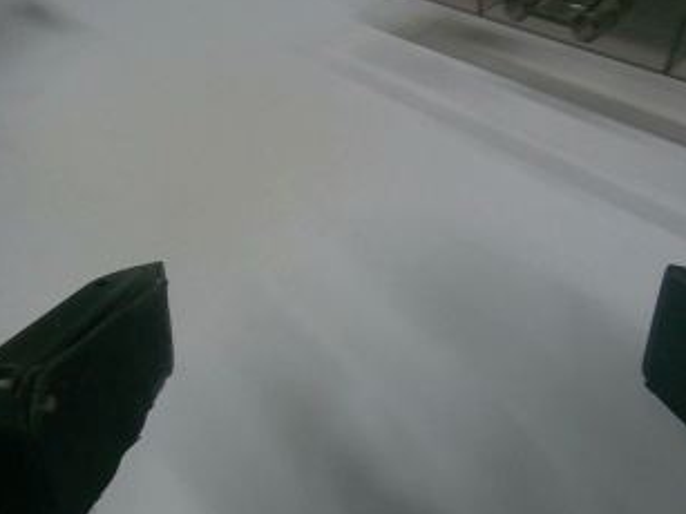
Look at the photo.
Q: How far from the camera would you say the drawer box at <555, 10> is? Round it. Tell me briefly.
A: Looks like 0.16 meters.
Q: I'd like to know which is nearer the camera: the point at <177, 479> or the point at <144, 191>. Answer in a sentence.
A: It looks like the point at <177, 479> is nearer.
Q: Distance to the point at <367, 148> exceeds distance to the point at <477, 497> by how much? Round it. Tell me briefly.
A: Roughly 0.09 meters.
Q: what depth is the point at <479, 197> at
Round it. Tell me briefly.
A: About 0.18 meters from the camera.
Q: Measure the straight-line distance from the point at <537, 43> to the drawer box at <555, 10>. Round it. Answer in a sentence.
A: That's roughly 0.08 meters.
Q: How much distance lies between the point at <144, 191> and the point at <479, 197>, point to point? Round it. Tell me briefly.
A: Best guess: 0.14 meters.
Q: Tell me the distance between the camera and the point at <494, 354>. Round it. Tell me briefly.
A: 0.14 meters.
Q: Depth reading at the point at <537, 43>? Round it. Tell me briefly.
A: 0.23 meters or so.
